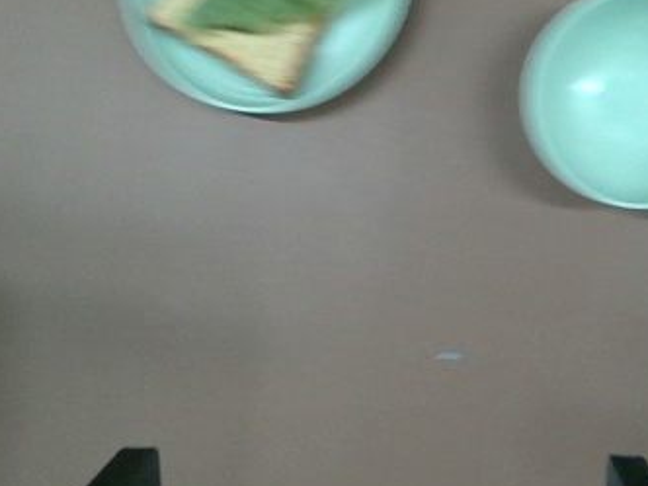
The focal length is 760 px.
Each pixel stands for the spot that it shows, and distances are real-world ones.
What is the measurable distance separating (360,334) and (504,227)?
0.403ft

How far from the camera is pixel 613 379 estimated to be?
479 millimetres

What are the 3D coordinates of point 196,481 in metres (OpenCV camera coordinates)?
(-0.087, 0.167, 0.555)

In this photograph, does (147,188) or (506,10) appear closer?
(506,10)

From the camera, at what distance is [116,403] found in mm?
571

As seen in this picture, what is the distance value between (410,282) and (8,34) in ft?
1.158

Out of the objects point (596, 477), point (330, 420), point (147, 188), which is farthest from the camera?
point (147, 188)

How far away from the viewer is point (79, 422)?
1.900 feet

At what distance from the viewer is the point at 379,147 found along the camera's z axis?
52.0cm

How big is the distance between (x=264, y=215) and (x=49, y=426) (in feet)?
0.727

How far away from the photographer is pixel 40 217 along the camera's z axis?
0.587 meters

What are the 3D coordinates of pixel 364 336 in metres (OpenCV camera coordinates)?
(0.029, 0.064, 0.523)

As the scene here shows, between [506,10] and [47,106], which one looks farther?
[47,106]

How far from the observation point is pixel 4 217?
0.594m

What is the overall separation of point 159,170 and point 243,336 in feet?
0.438

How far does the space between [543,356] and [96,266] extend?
0.324 m

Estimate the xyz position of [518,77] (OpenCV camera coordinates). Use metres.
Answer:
(0.131, -0.112, 0.494)

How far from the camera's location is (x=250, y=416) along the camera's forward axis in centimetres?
54.4

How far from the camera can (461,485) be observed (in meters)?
0.506

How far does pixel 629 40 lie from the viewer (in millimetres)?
452

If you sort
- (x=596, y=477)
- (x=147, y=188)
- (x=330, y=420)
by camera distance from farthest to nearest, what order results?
(x=147, y=188) → (x=330, y=420) → (x=596, y=477)

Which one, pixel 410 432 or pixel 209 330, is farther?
pixel 209 330

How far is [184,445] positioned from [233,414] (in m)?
0.043
